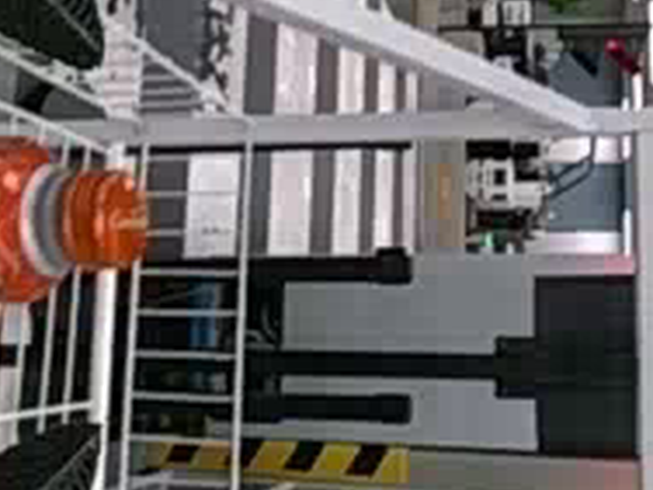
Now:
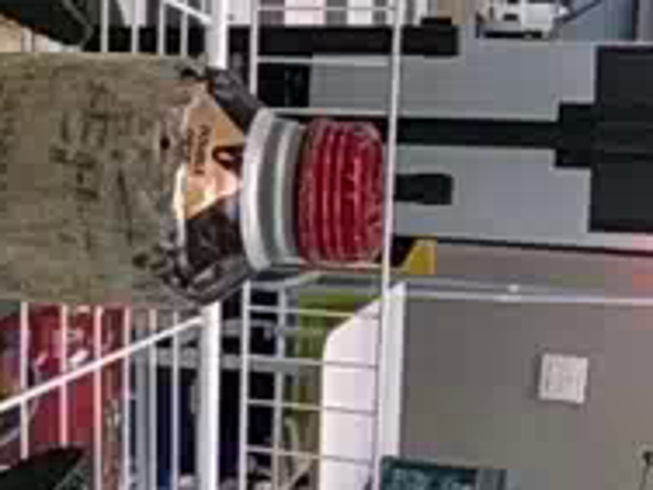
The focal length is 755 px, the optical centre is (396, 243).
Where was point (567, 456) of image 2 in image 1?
out of view
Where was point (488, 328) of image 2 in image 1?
out of view
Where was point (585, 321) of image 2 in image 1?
out of view
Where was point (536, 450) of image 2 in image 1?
out of view
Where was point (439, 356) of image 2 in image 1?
out of view
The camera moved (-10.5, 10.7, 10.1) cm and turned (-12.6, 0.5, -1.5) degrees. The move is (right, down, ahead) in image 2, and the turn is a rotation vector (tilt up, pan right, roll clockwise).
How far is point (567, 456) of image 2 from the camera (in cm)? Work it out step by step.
In image 1: out of view, so can't triangulate
Depth by eye: about 204.2 cm
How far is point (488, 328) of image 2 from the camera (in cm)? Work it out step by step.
In image 1: out of view, so can't triangulate
Depth by eye: about 206.5 cm
